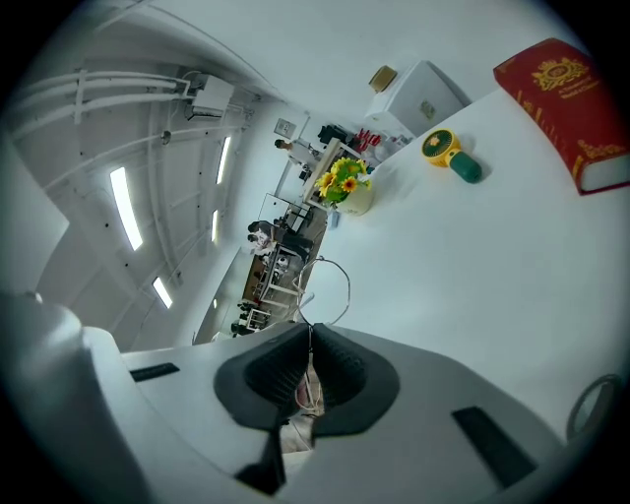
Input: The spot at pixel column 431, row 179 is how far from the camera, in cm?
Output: 24.0 centimeters
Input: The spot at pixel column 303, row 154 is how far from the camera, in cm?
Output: 263.4 centimeters
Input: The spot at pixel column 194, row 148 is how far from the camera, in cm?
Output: 257.3 centimeters
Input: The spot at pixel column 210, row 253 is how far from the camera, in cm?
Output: 515.0 centimeters
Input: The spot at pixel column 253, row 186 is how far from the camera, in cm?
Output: 491.6 centimeters
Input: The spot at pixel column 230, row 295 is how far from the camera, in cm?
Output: 522.1 centimeters
